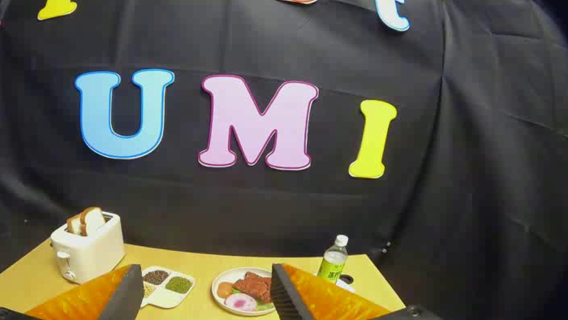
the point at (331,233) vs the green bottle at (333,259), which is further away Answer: The point at (331,233) is the farther one.
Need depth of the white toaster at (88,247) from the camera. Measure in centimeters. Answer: Depth: 47 centimeters.
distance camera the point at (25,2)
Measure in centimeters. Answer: 43 centimeters, roughly.
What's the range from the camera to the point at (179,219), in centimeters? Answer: 78 centimeters or so.
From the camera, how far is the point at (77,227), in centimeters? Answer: The depth is 51 centimeters.
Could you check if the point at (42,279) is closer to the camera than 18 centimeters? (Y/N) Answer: N
